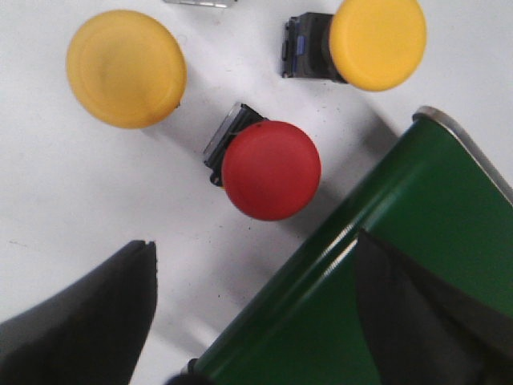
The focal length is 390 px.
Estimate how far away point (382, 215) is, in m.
0.167
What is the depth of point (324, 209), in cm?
23.7
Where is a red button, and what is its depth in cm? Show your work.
Pixel: (271, 164)
Opposite edges: (236, 205), (306, 135)
Size in pixels = √((306 - 236)² + (205 - 135)²) = 99 px
True size ≈ 3.8 cm
Distance from the camera = focal length · true size / size in pixels = 390 · 3.8 / 99 = 15.0 cm
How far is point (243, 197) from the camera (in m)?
0.147
